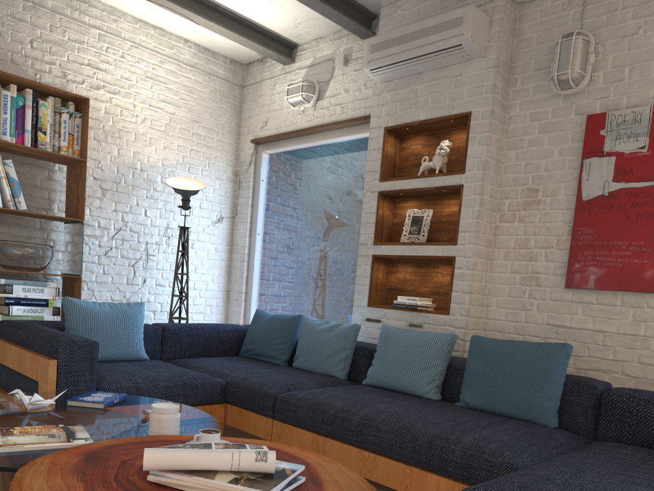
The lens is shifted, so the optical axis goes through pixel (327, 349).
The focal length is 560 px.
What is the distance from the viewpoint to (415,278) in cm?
392

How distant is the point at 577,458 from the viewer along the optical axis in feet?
7.07

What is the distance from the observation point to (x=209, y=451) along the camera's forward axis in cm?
138

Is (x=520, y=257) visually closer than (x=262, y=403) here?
No

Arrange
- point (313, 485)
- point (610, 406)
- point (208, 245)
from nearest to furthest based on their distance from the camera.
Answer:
point (313, 485)
point (610, 406)
point (208, 245)

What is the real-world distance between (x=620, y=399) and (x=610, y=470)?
0.72m

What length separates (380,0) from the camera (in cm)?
393

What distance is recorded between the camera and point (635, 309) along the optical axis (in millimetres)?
2940

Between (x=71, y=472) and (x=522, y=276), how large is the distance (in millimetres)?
2777

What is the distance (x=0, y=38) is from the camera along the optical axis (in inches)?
152

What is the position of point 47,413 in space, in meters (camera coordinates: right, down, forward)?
(-1.08, 0.25, 2.15)

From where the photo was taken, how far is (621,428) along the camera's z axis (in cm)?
257

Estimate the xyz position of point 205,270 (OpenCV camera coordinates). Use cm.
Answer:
(-115, -74, 526)

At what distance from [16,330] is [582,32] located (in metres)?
3.49

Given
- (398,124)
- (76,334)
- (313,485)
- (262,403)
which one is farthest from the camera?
(398,124)

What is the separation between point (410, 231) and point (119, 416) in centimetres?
240

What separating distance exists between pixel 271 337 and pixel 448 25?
2.29 meters

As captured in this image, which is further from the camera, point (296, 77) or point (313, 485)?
point (296, 77)

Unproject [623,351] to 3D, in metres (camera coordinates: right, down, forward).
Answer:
(1.59, 0.01, 2.99)

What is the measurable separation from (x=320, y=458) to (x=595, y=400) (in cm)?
159

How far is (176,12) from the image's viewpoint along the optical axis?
406 cm

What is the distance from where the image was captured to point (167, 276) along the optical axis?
4.99m

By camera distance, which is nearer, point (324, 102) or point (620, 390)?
point (620, 390)
